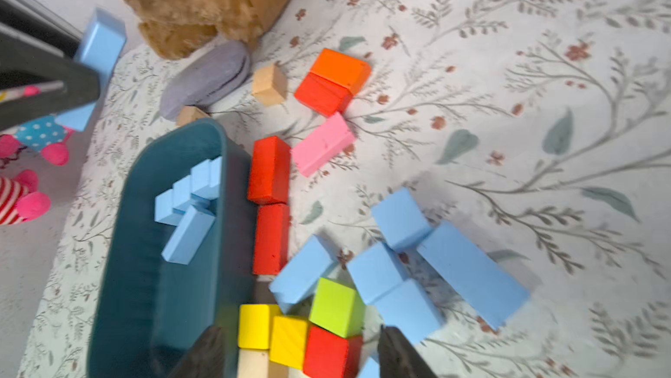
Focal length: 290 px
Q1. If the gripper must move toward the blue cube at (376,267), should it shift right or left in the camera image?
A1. right

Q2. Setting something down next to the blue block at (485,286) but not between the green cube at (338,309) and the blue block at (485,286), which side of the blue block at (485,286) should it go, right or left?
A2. right

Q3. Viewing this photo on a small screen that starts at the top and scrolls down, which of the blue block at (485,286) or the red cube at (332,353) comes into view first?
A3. the blue block

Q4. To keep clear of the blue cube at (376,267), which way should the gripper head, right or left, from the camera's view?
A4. left

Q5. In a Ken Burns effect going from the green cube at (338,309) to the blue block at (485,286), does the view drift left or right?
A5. right

